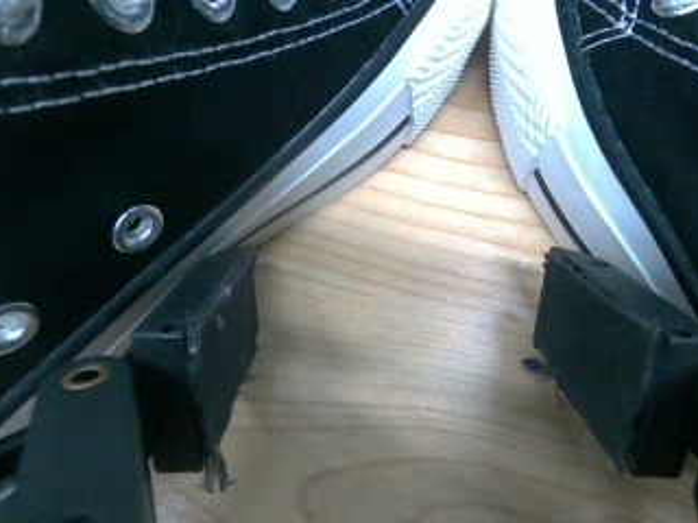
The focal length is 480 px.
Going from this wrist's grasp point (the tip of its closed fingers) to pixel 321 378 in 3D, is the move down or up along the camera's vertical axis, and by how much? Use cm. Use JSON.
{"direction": "down", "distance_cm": 2.6}

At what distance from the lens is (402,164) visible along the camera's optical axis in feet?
0.433

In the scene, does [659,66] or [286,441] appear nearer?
[659,66]

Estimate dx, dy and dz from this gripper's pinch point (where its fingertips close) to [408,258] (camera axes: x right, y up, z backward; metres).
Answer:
(0.007, 0.007, -0.015)

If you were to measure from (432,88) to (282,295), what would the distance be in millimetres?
68

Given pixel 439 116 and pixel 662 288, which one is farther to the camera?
pixel 439 116

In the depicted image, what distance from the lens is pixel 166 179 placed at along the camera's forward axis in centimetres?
9.1

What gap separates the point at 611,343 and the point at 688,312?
21 mm

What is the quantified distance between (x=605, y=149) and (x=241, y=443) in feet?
0.384

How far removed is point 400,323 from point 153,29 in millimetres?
87

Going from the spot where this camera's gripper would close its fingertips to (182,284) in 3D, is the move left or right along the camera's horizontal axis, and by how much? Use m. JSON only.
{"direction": "left", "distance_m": 0.038}

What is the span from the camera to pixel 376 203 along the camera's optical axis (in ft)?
0.416

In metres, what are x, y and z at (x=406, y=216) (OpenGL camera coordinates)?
(0.015, 0.012, -0.125)

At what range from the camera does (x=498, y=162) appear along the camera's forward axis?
0.132 m

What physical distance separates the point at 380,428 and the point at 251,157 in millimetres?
77

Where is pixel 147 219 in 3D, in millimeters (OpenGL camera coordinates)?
(-39, 8, -92)

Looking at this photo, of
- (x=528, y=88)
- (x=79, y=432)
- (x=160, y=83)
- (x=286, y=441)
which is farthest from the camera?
(x=286, y=441)

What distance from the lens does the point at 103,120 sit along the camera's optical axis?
76mm

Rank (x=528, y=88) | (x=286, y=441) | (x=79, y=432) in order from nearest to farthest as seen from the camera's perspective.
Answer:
(x=79, y=432)
(x=528, y=88)
(x=286, y=441)

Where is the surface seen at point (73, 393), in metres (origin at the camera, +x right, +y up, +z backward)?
(-0.036, -0.017, -0.061)

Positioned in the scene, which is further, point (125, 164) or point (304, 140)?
point (304, 140)

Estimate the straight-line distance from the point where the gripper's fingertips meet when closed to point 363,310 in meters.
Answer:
0.019

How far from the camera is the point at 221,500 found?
13.0cm

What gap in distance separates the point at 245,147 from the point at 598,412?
3.29 inches

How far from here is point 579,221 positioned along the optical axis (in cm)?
9.2

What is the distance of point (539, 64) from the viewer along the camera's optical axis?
4.06 inches

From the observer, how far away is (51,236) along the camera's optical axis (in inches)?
3.14
